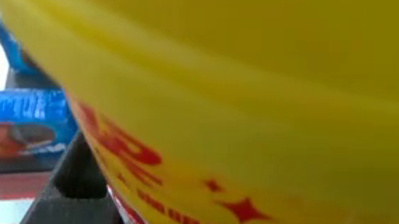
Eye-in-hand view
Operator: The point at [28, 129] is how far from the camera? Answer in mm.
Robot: 514mm
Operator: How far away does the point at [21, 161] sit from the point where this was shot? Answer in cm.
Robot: 55.0cm
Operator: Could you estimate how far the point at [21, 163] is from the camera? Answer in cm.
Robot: 55.0cm
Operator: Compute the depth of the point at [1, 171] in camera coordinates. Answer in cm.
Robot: 54.7cm
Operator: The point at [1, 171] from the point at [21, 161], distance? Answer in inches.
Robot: 1.0in
